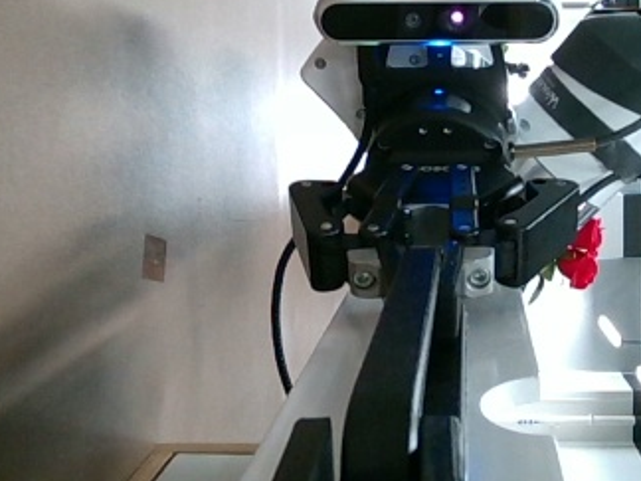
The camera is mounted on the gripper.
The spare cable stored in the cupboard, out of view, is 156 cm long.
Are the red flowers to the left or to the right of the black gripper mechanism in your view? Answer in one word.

Right

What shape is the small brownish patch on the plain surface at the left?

Roughly rectangular

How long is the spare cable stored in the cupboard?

The spare cable is 156 cm long.

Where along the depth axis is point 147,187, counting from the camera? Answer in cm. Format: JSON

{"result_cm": 42.2}

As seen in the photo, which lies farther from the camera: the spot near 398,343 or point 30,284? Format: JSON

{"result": "point 30,284"}

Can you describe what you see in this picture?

A black robotic gripper with a camera bar above it fills the middle of the view, with a plain, softly lit surface on the left and red flowers and white equipment on the right.

